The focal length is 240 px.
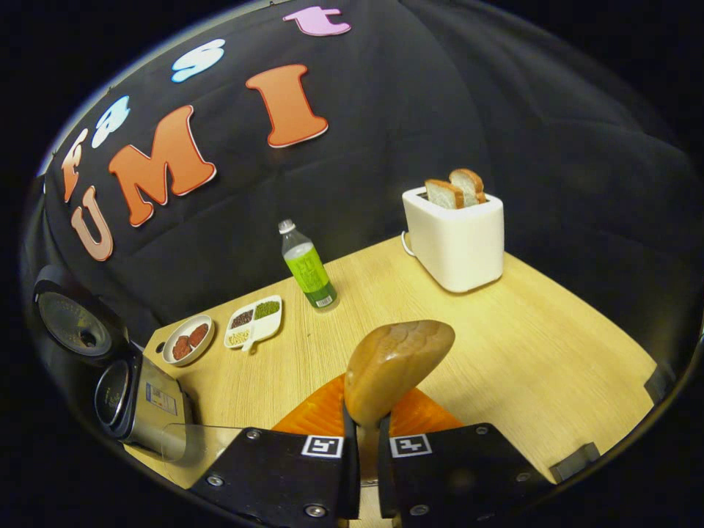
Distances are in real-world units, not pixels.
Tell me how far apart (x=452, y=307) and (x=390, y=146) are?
498 millimetres

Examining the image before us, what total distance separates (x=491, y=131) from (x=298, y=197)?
0.639 m

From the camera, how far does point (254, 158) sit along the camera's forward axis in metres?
0.517

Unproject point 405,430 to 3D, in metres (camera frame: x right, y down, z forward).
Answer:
(0.022, 0.080, 0.074)

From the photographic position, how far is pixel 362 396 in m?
0.078

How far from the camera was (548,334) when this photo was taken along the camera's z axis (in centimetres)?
22.5

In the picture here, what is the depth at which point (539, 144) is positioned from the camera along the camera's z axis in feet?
1.321

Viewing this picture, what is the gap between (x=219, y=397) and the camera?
0.315 metres

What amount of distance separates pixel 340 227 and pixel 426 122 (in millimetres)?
440

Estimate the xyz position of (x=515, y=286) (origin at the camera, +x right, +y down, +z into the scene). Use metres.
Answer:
(0.282, 0.043, 0.333)

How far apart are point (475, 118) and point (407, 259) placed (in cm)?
58.4

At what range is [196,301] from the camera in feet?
2.235

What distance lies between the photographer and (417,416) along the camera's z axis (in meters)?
0.084

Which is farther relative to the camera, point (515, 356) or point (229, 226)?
point (229, 226)

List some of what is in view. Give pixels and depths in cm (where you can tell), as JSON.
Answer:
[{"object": "cooker", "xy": [134, 396]}, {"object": "white toaster", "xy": [455, 236], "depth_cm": 30.7}, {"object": "green-labelled bottle", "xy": [307, 268], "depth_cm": 41.4}, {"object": "light wooden table", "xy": [537, 352], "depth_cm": 21.2}, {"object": "small round dish", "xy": [187, 340], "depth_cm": 49.9}]

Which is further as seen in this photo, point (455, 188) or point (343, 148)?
point (343, 148)

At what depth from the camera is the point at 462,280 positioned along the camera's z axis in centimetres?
34.7

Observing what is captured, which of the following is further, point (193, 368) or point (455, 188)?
point (193, 368)
